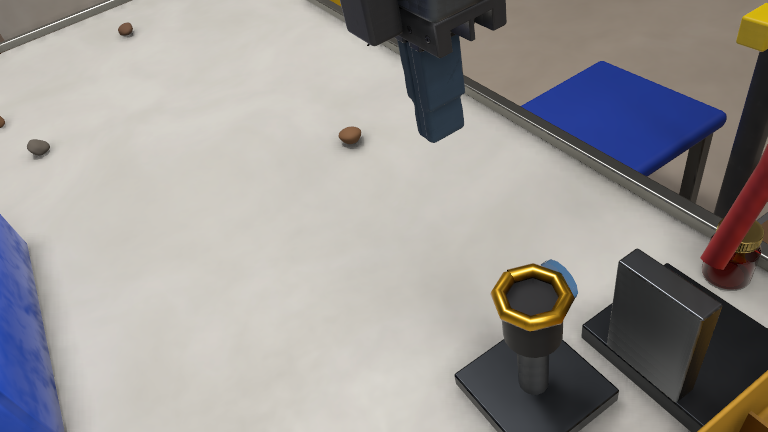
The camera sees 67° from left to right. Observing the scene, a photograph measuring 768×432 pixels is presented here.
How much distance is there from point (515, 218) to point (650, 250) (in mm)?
205

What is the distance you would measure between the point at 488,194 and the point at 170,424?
60.6cm

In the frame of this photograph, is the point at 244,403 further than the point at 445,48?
Yes

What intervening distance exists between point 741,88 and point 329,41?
173.8 cm

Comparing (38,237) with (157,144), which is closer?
(38,237)

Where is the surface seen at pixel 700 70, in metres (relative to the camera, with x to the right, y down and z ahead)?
(1.328, -0.610, 2.416)

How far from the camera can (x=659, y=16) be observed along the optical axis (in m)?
2.78

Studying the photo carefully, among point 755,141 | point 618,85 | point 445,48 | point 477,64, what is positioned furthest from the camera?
point 477,64

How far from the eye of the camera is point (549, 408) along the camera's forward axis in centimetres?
67.6

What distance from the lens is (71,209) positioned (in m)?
1.19

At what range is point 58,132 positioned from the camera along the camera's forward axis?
4.732 ft

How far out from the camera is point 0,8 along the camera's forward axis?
4.12m

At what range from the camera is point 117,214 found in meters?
1.15

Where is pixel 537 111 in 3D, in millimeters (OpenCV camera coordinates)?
(448, -305, 1679)

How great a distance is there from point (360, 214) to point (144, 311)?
393 millimetres

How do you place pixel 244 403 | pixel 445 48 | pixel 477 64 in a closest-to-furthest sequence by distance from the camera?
pixel 445 48
pixel 244 403
pixel 477 64

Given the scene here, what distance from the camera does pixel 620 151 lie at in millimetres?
1491

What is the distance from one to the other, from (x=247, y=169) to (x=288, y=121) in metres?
0.17

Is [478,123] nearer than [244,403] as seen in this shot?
No

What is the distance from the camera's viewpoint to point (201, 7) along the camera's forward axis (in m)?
1.86

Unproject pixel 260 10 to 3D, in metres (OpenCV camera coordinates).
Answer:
(-0.377, -0.627, 1.756)

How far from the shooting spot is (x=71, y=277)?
1040mm

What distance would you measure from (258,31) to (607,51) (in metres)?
1.73
